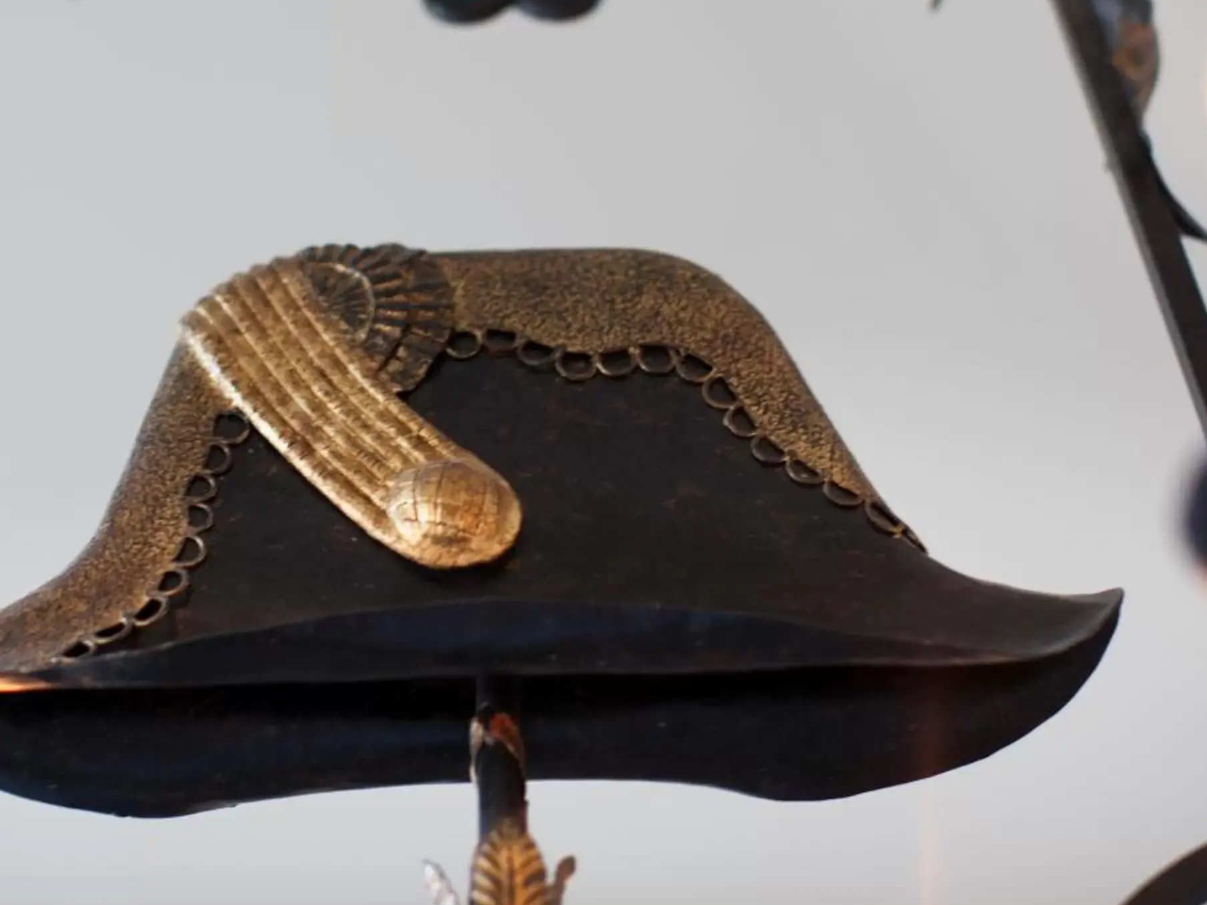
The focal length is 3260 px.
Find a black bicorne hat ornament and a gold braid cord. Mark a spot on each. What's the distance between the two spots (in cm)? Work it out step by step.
Black bicorne hat ornament: pixel (473, 556), depth ≈ 100.2 cm
Gold braid cord: pixel (347, 422), depth ≈ 105.4 cm
Gap in the image plane ≈ 5.6 cm
Depth gap = 105.4 - 100.2 = 5.2 cm
Distance = sqrt(gap in the image plane^2 + depth gap^2) = sqrt(5.6^2 + 5.2^2) = 7.6 cm
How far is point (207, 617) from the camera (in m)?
1.004
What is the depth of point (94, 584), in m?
1.018
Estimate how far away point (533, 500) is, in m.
1.030
